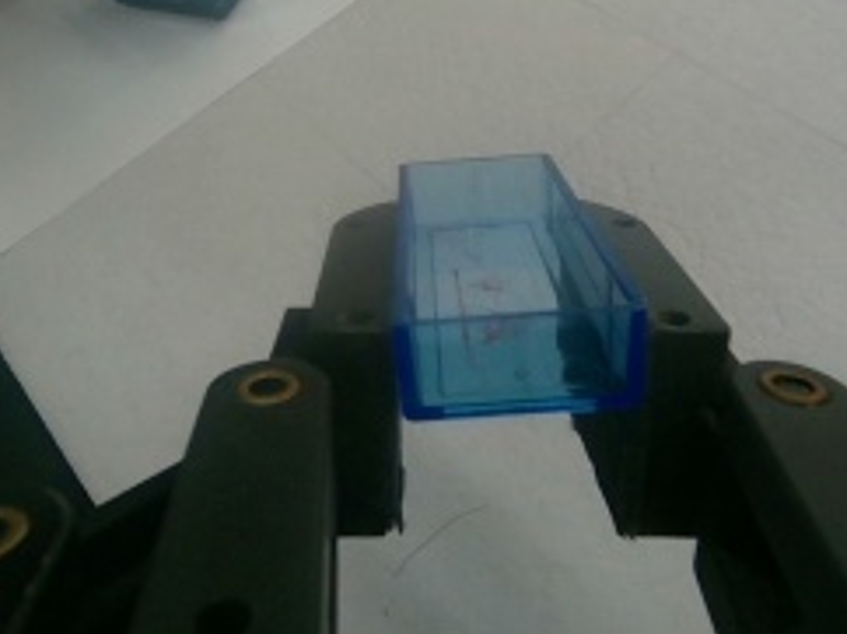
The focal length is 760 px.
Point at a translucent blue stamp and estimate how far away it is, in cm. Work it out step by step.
Pixel: (516, 334)
Opposite edges: (398, 290), (632, 280)
Span in pixels = sqrt((632 - 398)**2 + (290 - 280)**2) = 234 px
Actual span ~ 2.5 cm
Depth = focal length * actual span / span in pixels = 760 * 2.5 / 234 = 8.1 cm
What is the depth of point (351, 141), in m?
0.228
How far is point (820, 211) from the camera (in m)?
0.192
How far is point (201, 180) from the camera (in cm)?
22.9
